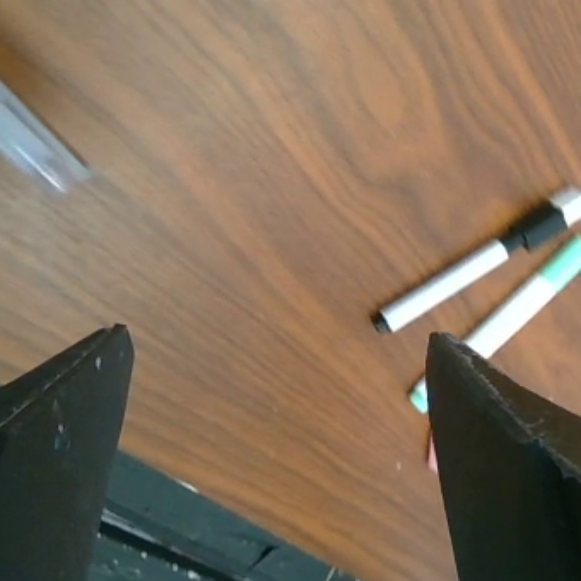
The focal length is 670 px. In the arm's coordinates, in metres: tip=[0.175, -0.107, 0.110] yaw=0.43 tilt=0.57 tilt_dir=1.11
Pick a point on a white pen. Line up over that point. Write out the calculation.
White pen: at (568, 205)
Spot straight below the gripper: (152, 185)
Offset right in the picture ≈ 0.192 m
Offset up in the picture ≈ -0.042 m
Picture right, in the arm's axes = (cos(yaw), sin(yaw)) = (cos(0.43), sin(0.43)) = (0.909, 0.417)
Picture up, in the arm's axes = (-sin(yaw), cos(yaw)) = (-0.417, 0.909)
Move = offset right * picture right + offset up * picture up = 0.192 * (0.909, 0.417) + (-0.042) * (-0.417, 0.909) = (0.192, 0.042) m
Goal = tip + move = (0.175, -0.107) + (0.192, 0.042) = (0.367, -0.065) m
Distance to move = sqrt(0.192^2 + 0.042^2) = 0.197 m
Lined up before the move (within 0.02 m)? 0.197 >= 0.02, so no
